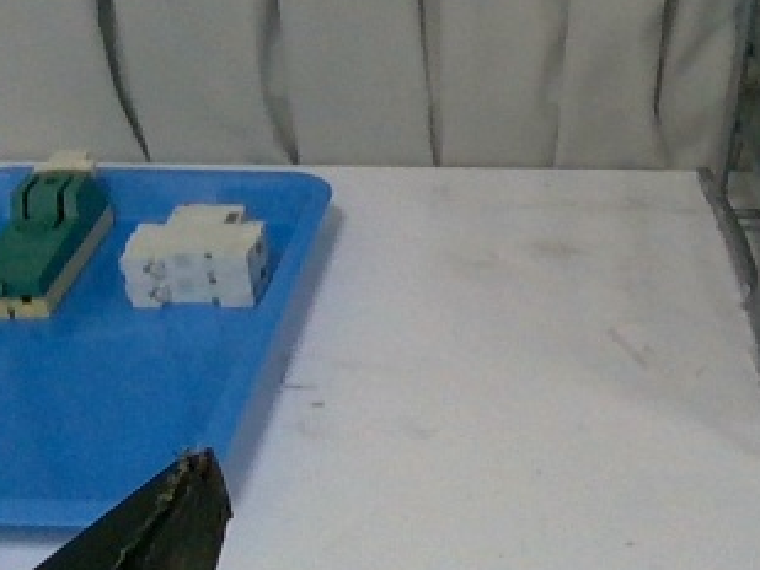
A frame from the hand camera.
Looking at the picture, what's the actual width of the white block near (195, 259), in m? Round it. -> Side to side, the width of the white block near (195, 259) is about 0.08 m.
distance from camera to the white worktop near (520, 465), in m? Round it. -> The depth of the white worktop near (520, 465) is 0.48 m.
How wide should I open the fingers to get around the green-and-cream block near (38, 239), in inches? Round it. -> The real-world width of the green-and-cream block near (38, 239) is close to 2 in.
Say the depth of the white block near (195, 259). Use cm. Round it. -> The white block near (195, 259) appears at a camera distance of 58 cm.
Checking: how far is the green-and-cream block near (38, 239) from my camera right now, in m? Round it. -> In camera coordinates, the green-and-cream block near (38, 239) has a depth of 0.61 m.
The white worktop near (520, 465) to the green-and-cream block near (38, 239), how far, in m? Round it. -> As the crow flies, the white worktop near (520, 465) to the green-and-cream block near (38, 239) is 0.34 m.
